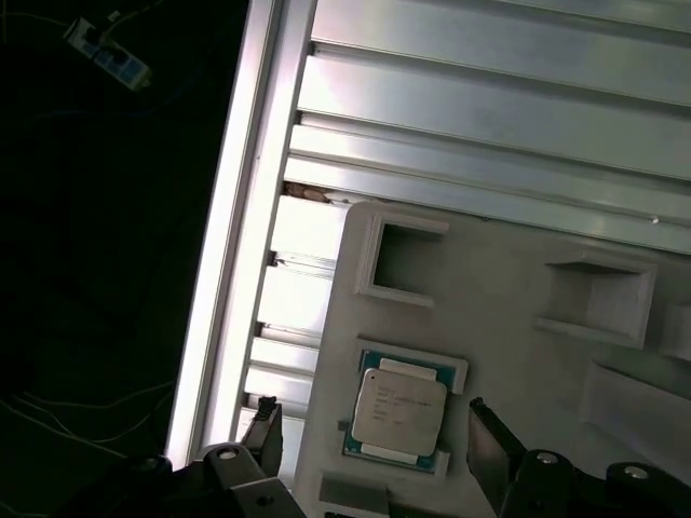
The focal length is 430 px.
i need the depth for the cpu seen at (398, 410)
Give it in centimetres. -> Approx. 21.2 cm.
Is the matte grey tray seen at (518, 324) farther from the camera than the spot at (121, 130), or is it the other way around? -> The spot at (121, 130).
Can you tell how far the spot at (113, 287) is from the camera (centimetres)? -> Approx. 107.5 cm.
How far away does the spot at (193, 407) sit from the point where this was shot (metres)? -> Approx. 0.236 m.
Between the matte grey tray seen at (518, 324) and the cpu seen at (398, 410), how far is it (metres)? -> Approx. 0.078 m.
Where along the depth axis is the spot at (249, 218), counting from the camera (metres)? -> Approx. 0.239 m.
